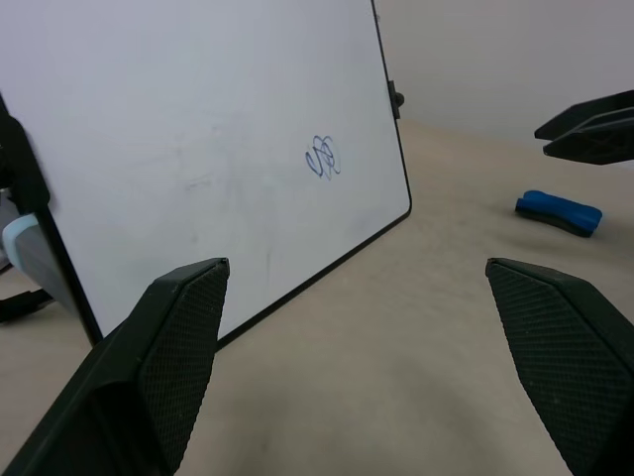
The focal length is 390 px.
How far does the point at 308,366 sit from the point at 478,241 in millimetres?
201

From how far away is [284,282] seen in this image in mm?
241

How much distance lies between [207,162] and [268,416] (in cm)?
12.5

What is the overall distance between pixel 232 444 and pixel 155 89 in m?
0.158

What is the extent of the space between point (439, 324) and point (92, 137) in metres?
0.202

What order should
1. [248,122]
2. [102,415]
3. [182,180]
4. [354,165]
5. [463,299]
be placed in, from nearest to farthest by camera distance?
[102,415] → [182,180] → [248,122] → [463,299] → [354,165]

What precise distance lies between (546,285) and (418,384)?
12.9 cm

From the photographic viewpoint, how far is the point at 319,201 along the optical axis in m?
0.268

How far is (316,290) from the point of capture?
0.257 metres

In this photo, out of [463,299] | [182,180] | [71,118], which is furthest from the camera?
[463,299]

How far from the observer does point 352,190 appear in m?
0.299

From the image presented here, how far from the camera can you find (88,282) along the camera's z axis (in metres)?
0.158

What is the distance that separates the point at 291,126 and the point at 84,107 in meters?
0.121

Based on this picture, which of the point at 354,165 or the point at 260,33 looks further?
the point at 354,165

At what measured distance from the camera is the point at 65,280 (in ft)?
0.512

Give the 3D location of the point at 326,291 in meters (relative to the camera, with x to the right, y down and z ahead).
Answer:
(0.006, 0.033, 0.256)

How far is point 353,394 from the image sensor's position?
18.4cm

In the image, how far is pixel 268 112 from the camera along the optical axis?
0.232 m

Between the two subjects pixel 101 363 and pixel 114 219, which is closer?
pixel 101 363

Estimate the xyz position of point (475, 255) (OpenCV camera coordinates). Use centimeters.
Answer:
(12.5, 1.2, 30.8)

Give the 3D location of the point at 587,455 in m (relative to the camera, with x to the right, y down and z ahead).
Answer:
(0.046, 0.037, 0.066)

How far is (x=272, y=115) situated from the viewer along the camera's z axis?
0.235 m

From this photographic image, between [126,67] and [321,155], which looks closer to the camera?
[126,67]
